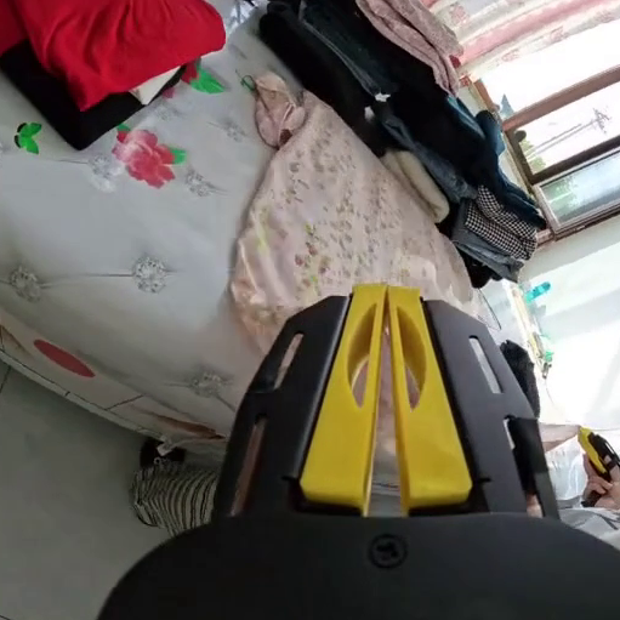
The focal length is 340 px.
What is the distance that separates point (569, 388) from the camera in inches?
69.28

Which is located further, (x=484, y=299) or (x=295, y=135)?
(x=484, y=299)

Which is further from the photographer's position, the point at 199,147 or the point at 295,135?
the point at 295,135

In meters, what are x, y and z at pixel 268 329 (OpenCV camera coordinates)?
(-0.045, 0.021, 0.370)

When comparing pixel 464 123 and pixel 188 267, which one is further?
pixel 464 123

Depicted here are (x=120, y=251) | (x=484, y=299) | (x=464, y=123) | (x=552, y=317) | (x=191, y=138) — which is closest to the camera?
(x=120, y=251)

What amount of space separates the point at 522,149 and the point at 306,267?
100.22 inches

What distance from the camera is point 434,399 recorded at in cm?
7.6

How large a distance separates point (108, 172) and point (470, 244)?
35.78 inches

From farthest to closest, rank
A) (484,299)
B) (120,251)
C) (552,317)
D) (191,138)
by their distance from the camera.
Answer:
1. (552,317)
2. (484,299)
3. (191,138)
4. (120,251)

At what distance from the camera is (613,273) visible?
1.77 metres

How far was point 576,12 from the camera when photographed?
3.224 feet

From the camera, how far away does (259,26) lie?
0.62 m

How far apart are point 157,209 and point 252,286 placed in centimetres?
12.9

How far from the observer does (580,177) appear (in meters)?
1.96

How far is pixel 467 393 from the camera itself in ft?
0.25

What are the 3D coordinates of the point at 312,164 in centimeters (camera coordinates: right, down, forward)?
(-0.3, -25.8, 57.9)

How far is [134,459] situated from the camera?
89.6 cm

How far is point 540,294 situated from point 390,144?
1.97 m

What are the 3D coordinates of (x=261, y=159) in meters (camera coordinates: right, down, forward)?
(-0.080, -0.221, 0.484)

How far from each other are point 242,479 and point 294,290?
356 millimetres

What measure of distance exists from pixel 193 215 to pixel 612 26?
2631 mm

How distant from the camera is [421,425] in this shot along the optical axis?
0.07m
